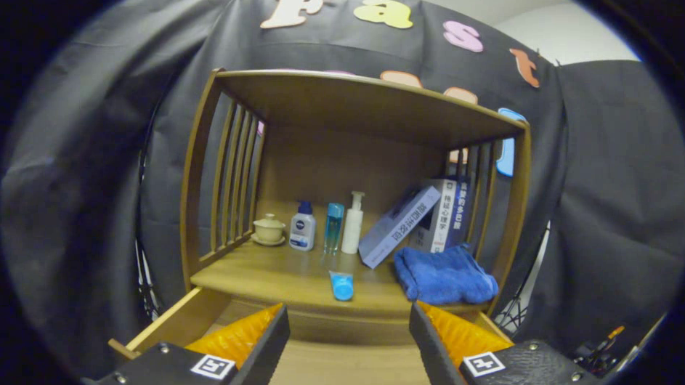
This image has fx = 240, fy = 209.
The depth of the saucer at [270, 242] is 23 inches.
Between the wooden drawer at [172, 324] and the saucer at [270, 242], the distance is 15 inches.
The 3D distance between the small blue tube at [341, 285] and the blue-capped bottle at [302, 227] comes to 11 inches.
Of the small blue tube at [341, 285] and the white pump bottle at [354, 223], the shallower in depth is the small blue tube.
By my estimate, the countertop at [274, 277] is 16 inches from the camera.
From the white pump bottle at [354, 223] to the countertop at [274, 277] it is 11 inches.
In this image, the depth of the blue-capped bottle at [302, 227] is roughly 24 inches.
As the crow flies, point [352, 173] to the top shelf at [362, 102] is 13 inches.
